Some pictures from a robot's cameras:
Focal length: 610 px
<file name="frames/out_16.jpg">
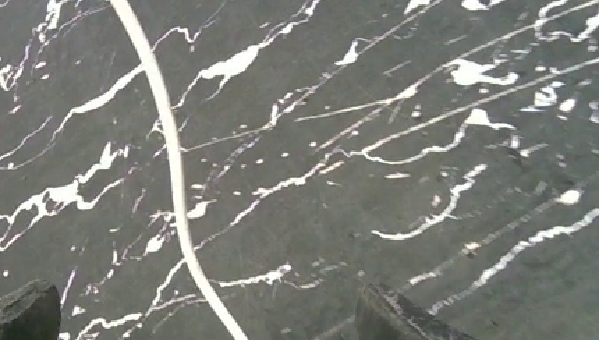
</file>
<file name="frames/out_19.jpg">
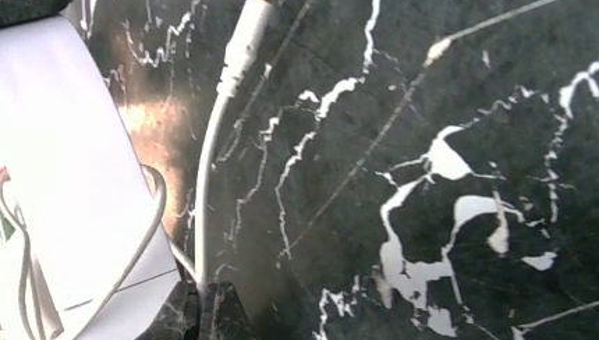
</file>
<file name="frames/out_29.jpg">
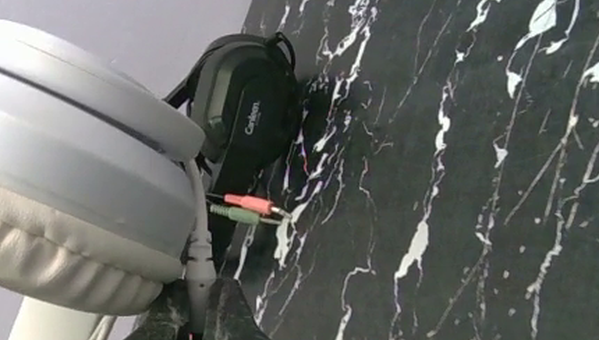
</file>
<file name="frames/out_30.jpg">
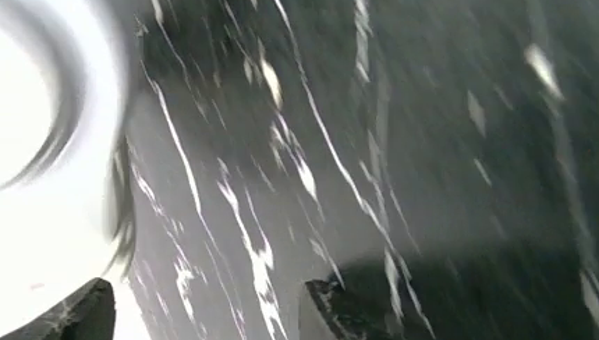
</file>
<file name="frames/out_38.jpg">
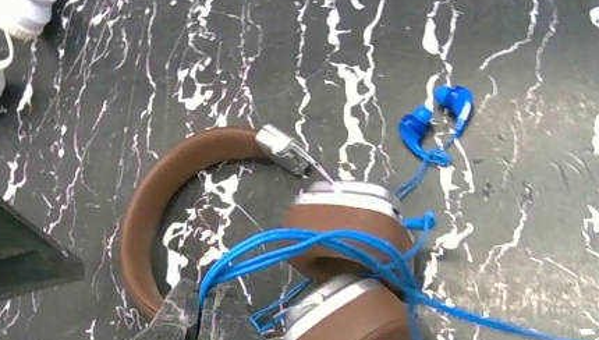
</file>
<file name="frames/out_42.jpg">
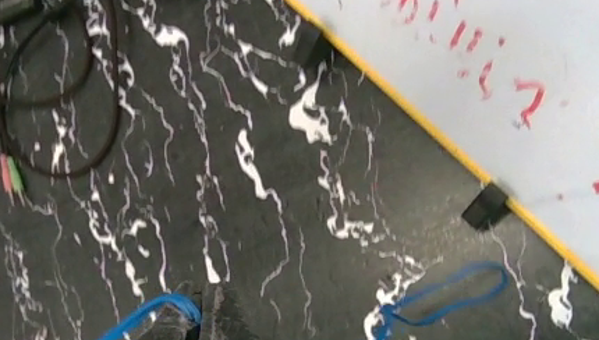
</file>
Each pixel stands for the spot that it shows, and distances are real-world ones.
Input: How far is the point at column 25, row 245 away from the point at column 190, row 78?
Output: 21.2 cm
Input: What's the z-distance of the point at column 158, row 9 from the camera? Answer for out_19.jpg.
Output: 22.7 cm
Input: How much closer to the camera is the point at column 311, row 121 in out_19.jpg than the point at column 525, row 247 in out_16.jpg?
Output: 2.9 cm
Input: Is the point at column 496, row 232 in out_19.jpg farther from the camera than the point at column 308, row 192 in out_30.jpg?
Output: No
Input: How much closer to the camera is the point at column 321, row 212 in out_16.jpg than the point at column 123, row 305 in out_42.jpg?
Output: 24.9 cm
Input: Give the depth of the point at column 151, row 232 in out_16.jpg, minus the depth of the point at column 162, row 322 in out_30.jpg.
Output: -20.5 cm
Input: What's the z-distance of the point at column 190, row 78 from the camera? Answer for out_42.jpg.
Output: 46.5 cm
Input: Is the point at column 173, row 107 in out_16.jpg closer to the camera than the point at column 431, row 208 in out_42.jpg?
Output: Yes
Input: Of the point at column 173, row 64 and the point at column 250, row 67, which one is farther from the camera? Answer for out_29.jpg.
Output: The point at column 173, row 64
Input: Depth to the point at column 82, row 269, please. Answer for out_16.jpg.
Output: 24.2 cm
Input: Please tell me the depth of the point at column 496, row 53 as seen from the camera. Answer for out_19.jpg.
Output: 10.0 cm
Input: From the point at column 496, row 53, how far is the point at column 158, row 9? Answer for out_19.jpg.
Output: 15.8 cm
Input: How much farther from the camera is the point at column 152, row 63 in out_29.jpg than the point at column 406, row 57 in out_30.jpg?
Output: 56.1 cm
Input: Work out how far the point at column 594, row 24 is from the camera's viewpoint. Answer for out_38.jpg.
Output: 39.0 cm
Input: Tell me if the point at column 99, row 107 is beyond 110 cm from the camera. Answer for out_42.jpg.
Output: No
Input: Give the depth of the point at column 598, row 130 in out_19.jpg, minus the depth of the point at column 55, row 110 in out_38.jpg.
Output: -44.7 cm
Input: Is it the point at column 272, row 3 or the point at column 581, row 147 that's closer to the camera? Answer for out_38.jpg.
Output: The point at column 581, row 147
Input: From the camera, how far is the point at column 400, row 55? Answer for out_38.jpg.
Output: 42.9 cm
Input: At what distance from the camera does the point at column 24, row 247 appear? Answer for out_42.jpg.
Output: 50.7 cm
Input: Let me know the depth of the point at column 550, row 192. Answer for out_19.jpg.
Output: 9.6 cm
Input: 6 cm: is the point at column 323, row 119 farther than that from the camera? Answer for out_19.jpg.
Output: Yes
